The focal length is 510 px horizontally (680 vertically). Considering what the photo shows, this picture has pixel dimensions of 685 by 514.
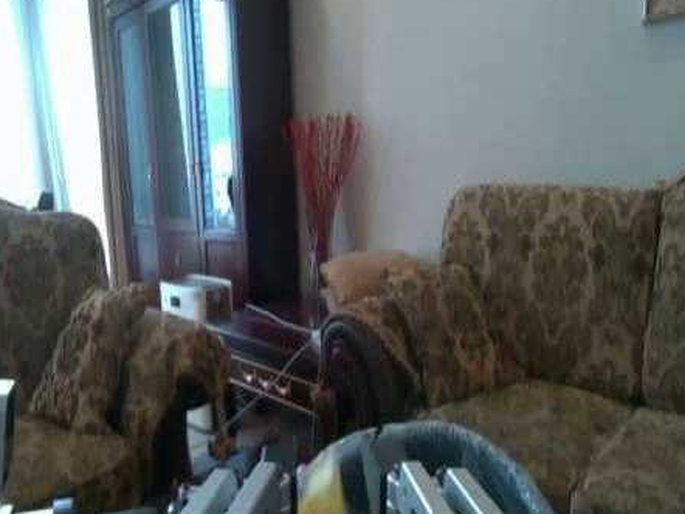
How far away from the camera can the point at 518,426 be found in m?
1.481

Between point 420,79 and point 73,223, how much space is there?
1.663 meters

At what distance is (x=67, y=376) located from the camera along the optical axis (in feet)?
5.248

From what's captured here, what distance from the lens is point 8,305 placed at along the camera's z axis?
1699mm

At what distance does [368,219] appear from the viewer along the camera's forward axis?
2811mm

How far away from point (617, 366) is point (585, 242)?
0.328m

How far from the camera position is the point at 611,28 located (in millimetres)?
2007

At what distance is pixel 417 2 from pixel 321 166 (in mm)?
780

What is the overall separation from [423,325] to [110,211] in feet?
10.260

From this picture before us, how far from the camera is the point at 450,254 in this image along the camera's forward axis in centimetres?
213.0

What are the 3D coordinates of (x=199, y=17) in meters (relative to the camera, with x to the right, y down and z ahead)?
(-0.880, -1.095, 3.071)

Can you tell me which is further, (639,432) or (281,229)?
(281,229)

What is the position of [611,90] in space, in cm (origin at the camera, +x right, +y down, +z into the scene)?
(100.6, -46.7, 201.7)

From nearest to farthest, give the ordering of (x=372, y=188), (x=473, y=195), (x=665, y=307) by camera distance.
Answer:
(x=665, y=307)
(x=473, y=195)
(x=372, y=188)

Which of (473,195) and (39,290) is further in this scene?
(473,195)

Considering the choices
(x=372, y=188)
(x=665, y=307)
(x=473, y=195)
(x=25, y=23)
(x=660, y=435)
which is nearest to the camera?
(x=660, y=435)

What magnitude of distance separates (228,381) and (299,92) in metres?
1.741

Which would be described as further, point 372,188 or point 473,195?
point 372,188

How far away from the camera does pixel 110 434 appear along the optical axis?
1.498 meters

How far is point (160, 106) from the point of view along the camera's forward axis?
3.478 meters

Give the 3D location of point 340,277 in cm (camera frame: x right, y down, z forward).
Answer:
(-1.6, 7.2, 229.4)

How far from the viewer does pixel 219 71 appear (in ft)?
9.801

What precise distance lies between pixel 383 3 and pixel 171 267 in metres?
1.929
